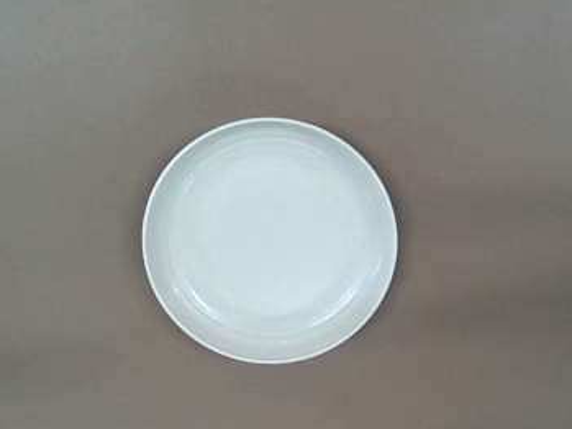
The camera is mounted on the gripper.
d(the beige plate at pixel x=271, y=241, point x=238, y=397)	6 inches
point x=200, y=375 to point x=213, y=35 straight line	11 inches
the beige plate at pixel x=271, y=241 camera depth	20 inches
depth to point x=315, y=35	19 inches
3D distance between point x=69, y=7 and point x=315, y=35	7 inches
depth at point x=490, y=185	20 inches
